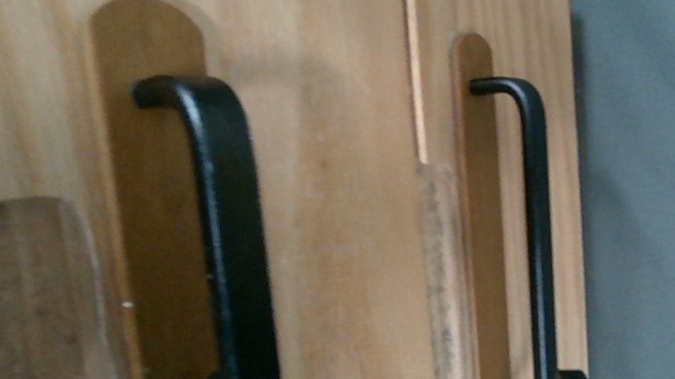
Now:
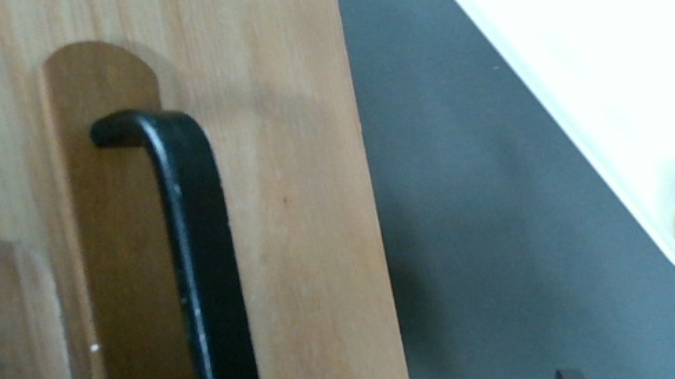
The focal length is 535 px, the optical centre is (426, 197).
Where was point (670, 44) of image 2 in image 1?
out of view
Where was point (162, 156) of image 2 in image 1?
moved
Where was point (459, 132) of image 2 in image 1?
out of view
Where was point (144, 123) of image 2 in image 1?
moved
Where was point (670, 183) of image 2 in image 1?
out of view
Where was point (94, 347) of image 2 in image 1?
moved
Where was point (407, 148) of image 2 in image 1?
out of view
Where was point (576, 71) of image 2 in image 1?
out of view
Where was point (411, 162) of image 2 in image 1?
out of view
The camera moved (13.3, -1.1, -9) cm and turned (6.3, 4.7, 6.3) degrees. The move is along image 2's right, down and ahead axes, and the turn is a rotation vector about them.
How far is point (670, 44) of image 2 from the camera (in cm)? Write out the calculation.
In image 1: out of view, so can't triangulate
Depth by eye ≈ 31.1 cm
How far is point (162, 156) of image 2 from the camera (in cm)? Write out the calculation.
In image 1: it moved, so can't triangulate
Depth by eye ≈ 11.7 cm
